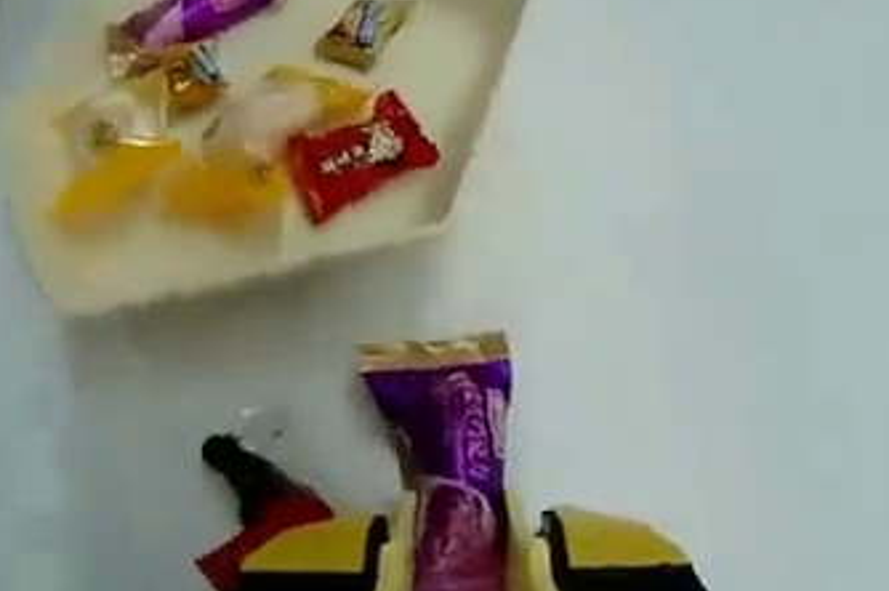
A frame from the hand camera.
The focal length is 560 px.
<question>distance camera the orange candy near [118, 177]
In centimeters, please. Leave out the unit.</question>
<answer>16.1</answer>
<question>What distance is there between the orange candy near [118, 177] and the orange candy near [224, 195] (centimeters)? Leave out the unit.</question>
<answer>4.3</answer>
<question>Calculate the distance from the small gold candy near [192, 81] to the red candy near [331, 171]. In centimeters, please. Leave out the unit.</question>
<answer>8.2</answer>
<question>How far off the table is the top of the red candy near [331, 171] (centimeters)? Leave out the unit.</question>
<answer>2.1</answer>
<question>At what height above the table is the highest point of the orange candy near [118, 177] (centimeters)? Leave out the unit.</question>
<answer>2.4</answer>
